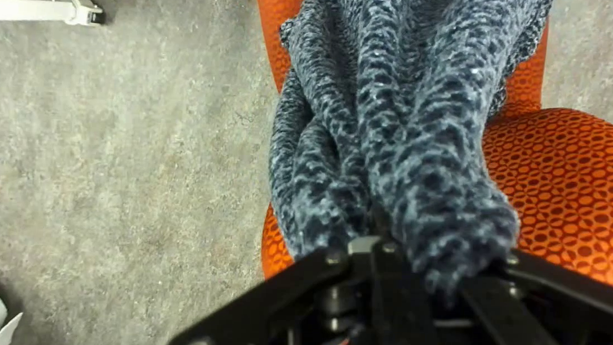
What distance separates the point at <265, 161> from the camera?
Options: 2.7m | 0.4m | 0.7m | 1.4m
1.4m
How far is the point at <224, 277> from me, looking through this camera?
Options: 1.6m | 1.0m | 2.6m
1.6m
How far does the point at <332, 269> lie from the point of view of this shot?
0.1m.
